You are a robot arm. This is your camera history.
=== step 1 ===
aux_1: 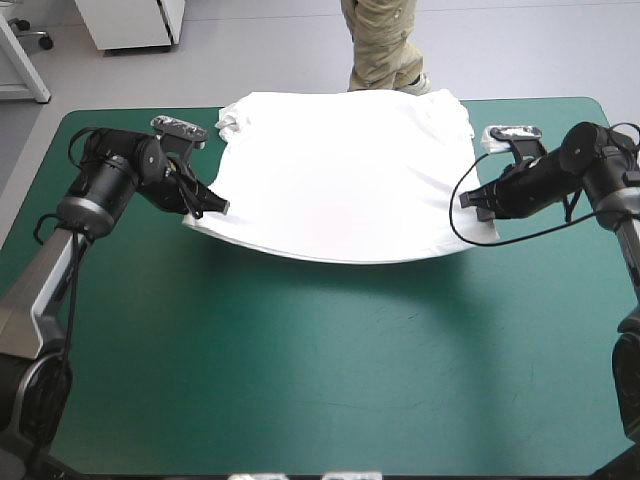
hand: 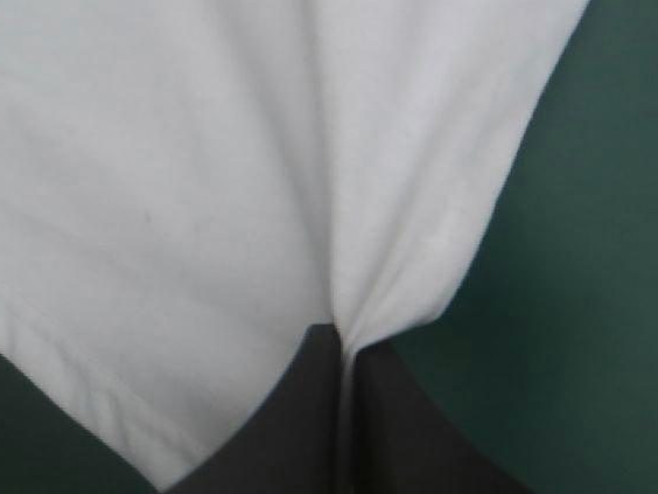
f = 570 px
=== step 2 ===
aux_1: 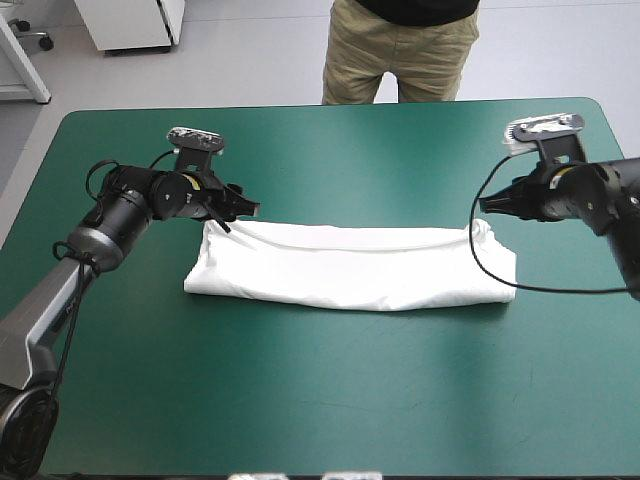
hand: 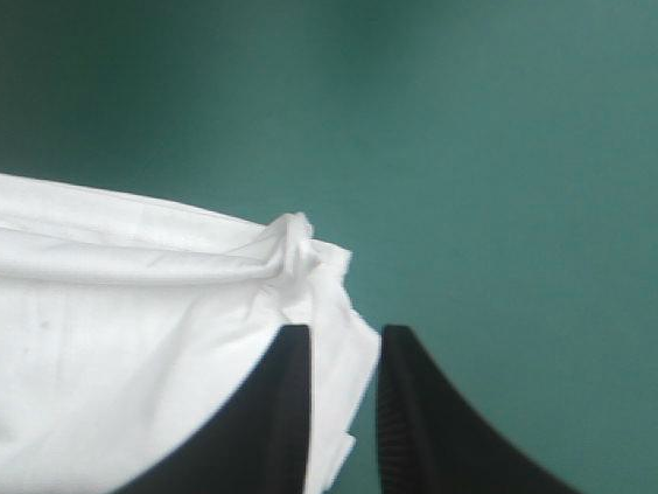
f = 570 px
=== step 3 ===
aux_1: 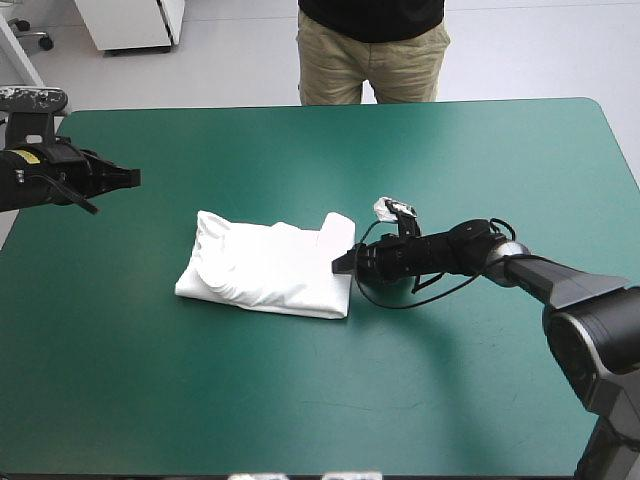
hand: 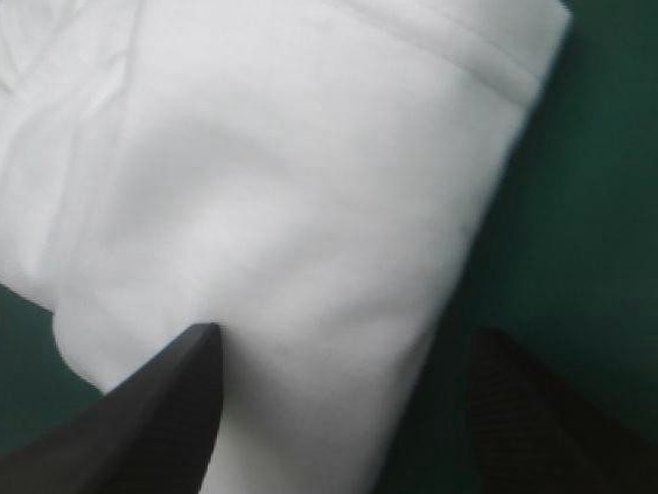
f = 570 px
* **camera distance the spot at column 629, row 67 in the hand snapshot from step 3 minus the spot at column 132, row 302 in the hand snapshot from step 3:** -3.4 cm
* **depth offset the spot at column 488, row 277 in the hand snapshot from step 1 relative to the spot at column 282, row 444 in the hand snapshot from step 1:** 15.0 cm
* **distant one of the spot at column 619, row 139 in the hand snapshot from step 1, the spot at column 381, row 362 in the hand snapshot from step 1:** the spot at column 619, row 139 in the hand snapshot from step 1
